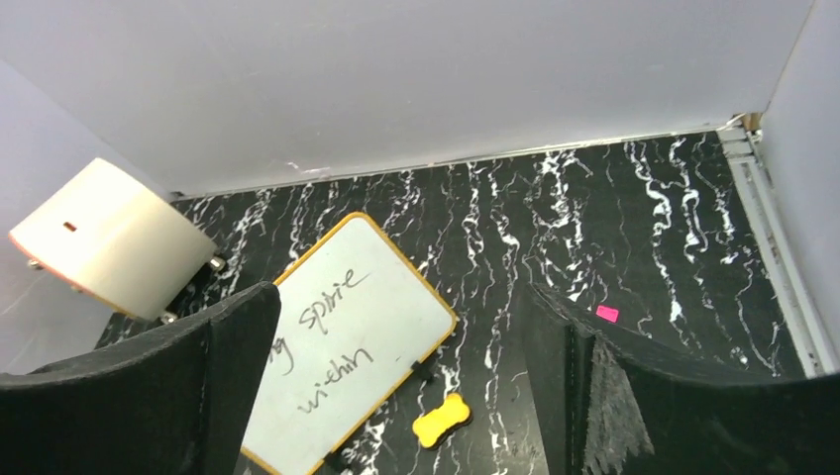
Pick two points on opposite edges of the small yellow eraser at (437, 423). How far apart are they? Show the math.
Actual span ≈ 7.1 cm
Edges: (418, 437), (465, 403)
Apparent span = √((465 - 418)² + (437 - 403)²) = 58 px
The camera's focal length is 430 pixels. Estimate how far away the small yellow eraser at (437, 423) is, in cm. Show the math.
Depth = focal length · actual span / apparent span = 430 · 7.1 / 58 = 52.6 cm
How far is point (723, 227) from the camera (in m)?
0.566
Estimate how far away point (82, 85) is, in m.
0.769
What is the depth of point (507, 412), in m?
0.526
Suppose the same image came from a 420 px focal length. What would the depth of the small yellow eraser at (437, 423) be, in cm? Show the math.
Depth = focal length · actual span / apparent span = 420 · 7.1 / 58 = 51.4 cm
